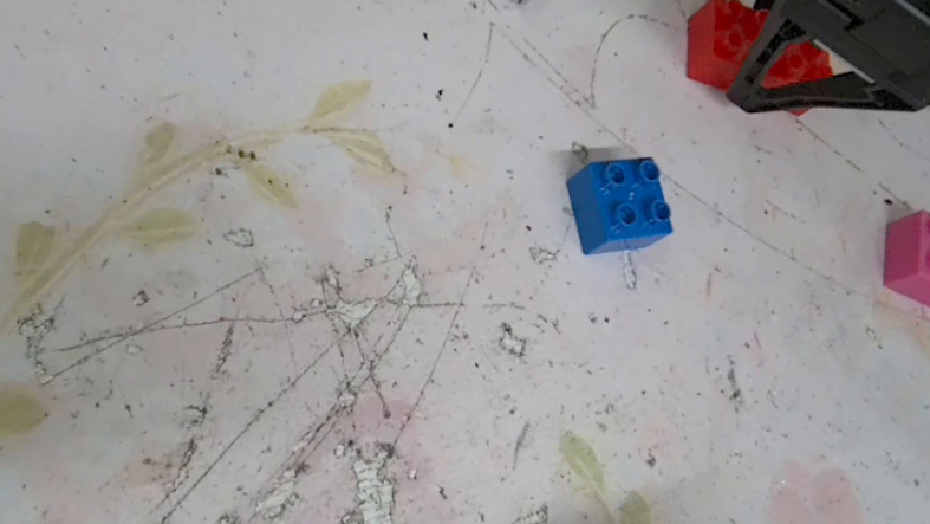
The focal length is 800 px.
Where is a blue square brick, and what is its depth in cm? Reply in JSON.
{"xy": [624, 220], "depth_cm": 31.7}
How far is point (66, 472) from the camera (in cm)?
25.7
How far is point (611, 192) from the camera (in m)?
0.320
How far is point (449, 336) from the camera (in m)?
0.306
